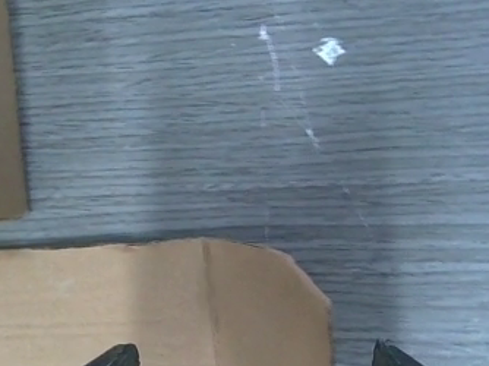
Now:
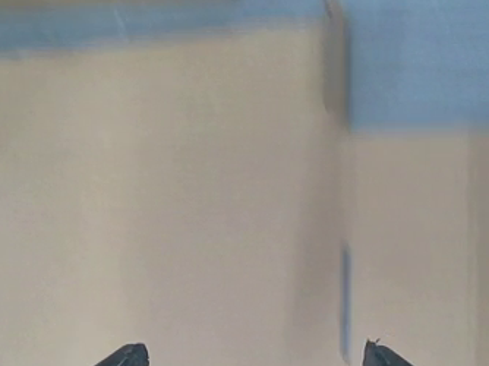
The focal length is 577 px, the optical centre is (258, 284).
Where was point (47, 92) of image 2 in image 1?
out of view
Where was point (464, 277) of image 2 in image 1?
out of view
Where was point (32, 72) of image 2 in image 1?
out of view
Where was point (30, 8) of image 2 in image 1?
out of view
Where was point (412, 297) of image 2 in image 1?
out of view
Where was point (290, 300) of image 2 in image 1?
out of view
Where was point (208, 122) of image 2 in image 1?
out of view
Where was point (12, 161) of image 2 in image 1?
out of view
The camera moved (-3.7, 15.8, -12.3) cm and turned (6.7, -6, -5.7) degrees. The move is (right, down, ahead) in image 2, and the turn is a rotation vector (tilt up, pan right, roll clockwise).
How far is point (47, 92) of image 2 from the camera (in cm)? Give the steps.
In image 1: out of view, so can't triangulate
Depth ≈ 34.5 cm
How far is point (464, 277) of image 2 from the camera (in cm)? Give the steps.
In image 1: out of view, so can't triangulate
Depth ≈ 28.9 cm
